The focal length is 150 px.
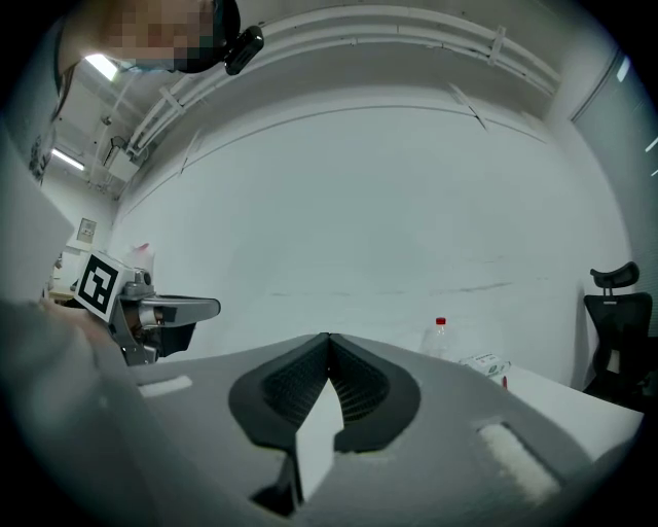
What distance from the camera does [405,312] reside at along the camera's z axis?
0.49 metres

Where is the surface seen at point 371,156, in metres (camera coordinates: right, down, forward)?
(0.195, -0.478, 0.626)

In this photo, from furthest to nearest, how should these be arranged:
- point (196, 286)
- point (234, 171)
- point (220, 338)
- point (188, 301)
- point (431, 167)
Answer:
point (234, 171) > point (196, 286) > point (220, 338) > point (431, 167) > point (188, 301)

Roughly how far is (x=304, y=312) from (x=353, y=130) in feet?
3.02

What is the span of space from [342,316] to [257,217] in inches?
22.94

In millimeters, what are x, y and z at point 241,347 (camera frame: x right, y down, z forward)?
(-397, 390, 591)

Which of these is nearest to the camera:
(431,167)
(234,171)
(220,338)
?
(431,167)

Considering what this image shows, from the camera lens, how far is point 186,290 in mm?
727

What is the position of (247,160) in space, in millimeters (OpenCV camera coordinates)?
(-508, -622, 798)

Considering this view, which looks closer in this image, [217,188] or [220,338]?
[220,338]

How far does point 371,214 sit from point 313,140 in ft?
1.81

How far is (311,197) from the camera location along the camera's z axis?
0.65 metres

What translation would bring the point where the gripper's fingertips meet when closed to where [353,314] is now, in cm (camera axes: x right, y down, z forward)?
(9.0, 13.6, 41.9)

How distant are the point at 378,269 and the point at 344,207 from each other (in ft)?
0.91

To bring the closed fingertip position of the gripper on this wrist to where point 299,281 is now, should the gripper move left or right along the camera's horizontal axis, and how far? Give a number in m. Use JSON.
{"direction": "left", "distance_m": 0.107}

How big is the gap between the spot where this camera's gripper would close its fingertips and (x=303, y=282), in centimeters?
48.8

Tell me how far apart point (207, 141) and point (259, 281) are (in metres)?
1.52

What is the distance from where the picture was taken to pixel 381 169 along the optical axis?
1.983 ft

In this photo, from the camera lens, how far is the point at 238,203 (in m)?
0.74

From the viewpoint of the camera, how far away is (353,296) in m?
0.54

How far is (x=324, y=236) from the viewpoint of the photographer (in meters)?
0.60

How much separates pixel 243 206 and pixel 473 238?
3.477 ft

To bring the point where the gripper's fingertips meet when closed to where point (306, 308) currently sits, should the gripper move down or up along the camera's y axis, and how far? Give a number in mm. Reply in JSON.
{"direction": "down", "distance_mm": 125}

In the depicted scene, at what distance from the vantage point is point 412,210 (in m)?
0.55

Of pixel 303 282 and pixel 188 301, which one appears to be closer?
pixel 188 301

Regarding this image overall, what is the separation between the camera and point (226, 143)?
891mm
